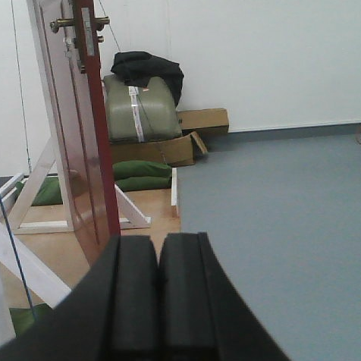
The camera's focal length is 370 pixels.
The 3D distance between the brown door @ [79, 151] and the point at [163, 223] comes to 0.87 m.
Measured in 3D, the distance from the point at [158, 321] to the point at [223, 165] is 2.97 m.
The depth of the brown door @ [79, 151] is 1.42 m.
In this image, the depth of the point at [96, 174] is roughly 1.21 m.
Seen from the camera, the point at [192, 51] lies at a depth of 3.29 m.
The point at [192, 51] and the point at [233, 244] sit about 2.00 m from each other.
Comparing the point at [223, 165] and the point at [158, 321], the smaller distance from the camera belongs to the point at [158, 321].
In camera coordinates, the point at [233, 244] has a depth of 1.93 m.
